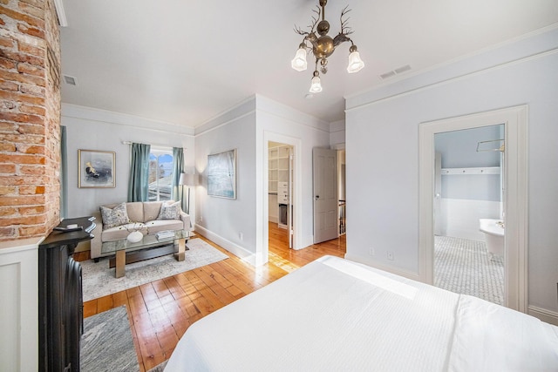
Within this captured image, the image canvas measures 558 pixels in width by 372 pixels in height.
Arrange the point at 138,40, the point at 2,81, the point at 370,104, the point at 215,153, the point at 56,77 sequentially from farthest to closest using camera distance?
the point at 215,153 → the point at 370,104 → the point at 138,40 → the point at 56,77 → the point at 2,81

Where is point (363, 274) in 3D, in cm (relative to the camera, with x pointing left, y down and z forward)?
(-63, 67, 149)

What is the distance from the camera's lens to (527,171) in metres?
1.84

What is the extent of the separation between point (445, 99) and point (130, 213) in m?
5.34

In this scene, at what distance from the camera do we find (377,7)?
4.94 ft

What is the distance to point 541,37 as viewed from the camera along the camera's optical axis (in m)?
1.77

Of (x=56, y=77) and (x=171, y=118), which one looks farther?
(x=171, y=118)

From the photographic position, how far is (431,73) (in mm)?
2320

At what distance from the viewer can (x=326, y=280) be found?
1.41 m

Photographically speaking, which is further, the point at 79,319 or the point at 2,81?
the point at 79,319

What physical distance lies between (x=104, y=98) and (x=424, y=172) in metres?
4.90

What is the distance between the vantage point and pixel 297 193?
3748 mm

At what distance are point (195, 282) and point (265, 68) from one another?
2813 millimetres

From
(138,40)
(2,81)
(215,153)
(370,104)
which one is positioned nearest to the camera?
(2,81)

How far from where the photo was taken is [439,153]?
2.34 m

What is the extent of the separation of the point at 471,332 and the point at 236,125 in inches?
139

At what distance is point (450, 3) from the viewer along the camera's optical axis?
1.48 meters

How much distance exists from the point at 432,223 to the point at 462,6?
6.66 feet

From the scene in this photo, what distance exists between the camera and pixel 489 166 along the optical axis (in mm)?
2098

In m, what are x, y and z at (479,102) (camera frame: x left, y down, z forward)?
(-2.08, -0.87, 2.06)

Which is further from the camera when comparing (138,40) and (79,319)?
(138,40)

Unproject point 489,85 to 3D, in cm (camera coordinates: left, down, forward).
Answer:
(-213, -101, 201)

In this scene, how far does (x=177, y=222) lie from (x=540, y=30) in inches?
210
